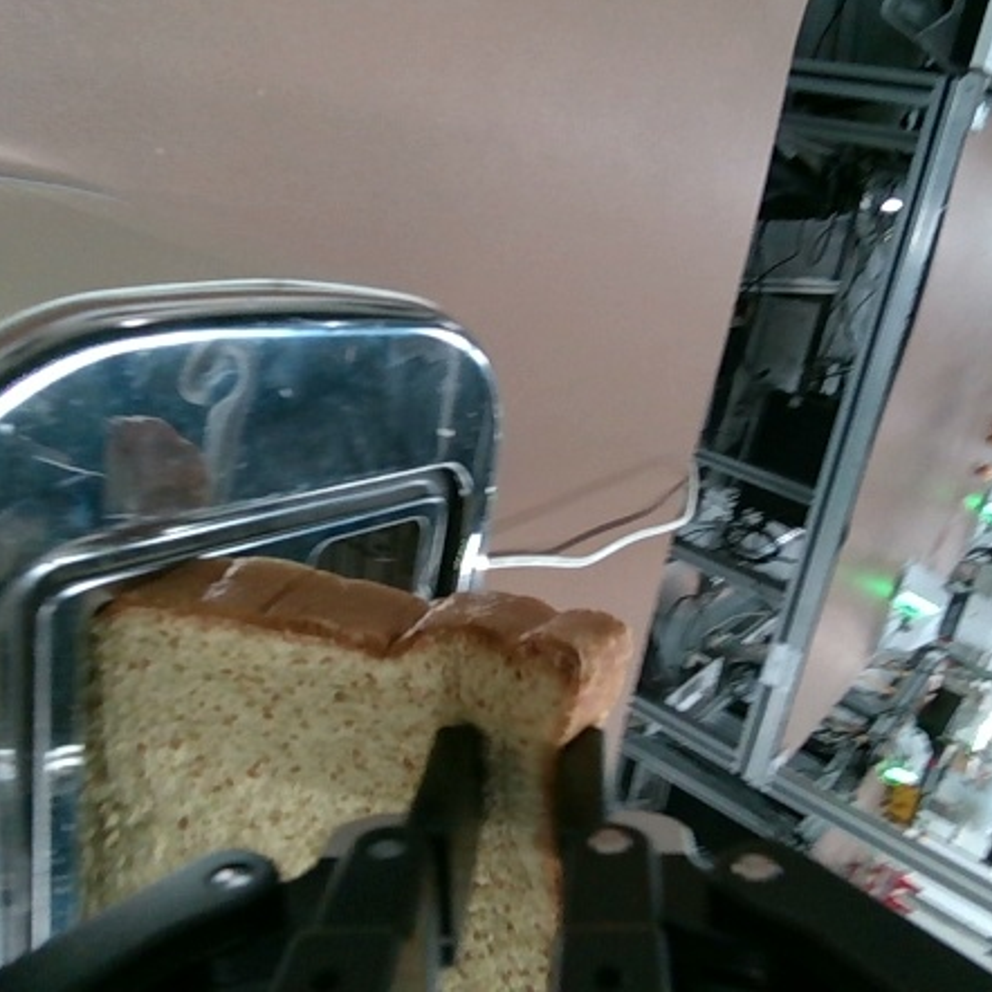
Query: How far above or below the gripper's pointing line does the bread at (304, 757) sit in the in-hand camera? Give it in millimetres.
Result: 5 mm up
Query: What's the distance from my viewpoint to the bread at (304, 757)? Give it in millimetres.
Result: about 158 mm
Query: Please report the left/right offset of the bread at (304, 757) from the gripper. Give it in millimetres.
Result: 39 mm left
